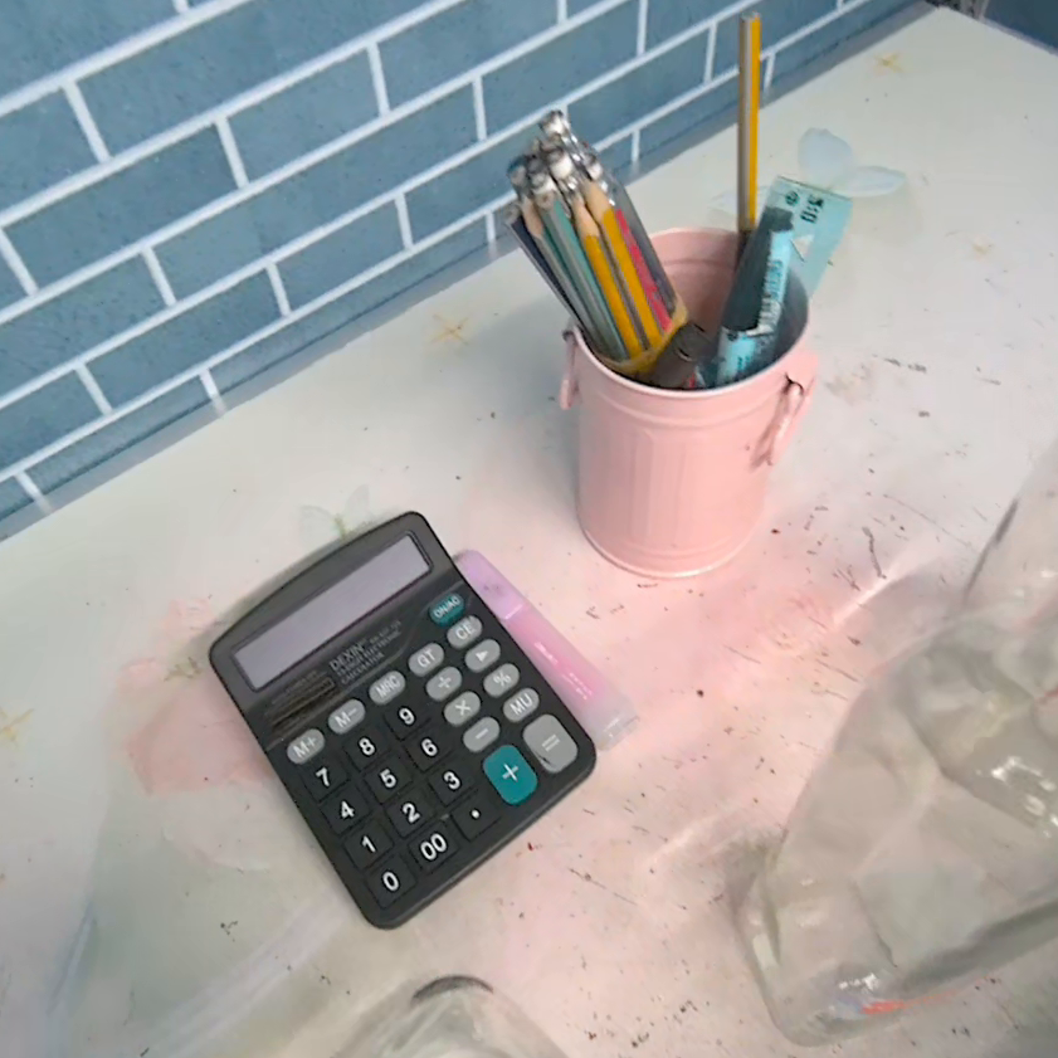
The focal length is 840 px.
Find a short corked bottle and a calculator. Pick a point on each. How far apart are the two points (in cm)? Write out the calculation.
Short corked bottle: pixel (1023, 783), depth ≈ 15.4 cm
Calculator: pixel (419, 736), depth ≈ 36.6 cm
Offset in the image plane ≈ 12.3 cm
Depth offset = 36.6 - 15.4 = 21.2 cm
Distance = sqrt(offset in the image plane^2 + depth offset^2) = sqrt(12.3^2 + 21.2^2) = 24.5 cm
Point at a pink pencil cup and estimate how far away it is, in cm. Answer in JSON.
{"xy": [671, 453], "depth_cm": 34.6}
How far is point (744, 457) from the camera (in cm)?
35.3
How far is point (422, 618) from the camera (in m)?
0.389
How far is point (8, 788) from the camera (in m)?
0.407
